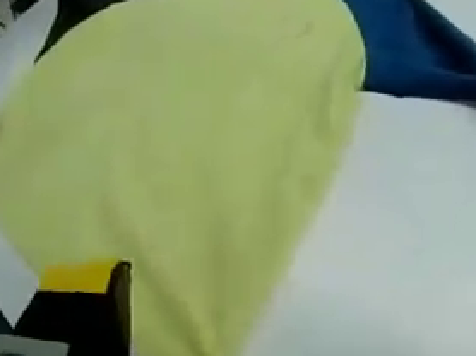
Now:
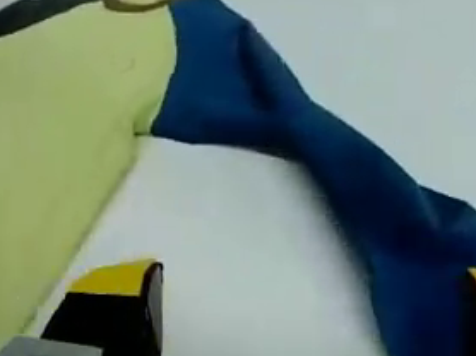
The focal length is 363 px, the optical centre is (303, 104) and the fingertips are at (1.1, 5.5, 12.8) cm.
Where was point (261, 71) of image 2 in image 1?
[447, 35]
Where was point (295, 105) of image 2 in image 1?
out of view
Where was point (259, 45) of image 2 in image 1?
[432, 12]
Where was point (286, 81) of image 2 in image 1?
[473, 45]
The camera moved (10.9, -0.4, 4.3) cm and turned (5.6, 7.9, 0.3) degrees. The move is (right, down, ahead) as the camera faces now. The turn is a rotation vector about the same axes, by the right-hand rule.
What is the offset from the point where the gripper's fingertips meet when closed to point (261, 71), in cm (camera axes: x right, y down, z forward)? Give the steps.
In image 1: (447, 35)
Lens distortion: too large to triangulate
Depth by eye ≈ 25.0 cm
Right of the camera ≈ -3.0 cm
Down from the camera ≈ -2.4 cm
Offset = (right, down, depth) − fingertips = (-3.0, -2.4, 25.0) − (1.1, 5.5, 12.8) = (-4.1, -7.9, 12.2) cm
If I closed now, would that point be between the fingertips? no
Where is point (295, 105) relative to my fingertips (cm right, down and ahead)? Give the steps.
In image 1: out of view, so can't triangulate
Depth by eye ≈ 21.2 cm
Right of the camera = (x − centre x) × depth / focal length = (295 − 303) × 21.2 / 363 = -0.5 cm
Down from the camera = (y − centre y) × depth / focal length = (105 − 104) × 21.2 / 363 = 0.1 cm
Offset = (right, down, depth) − fingertips = (-0.5, 0.1, 21.2) − (1.1, 5.5, 12.8) = (-1.6, -5.4, 8.4) cm
If I closed now, would that point be between the fingertips? no
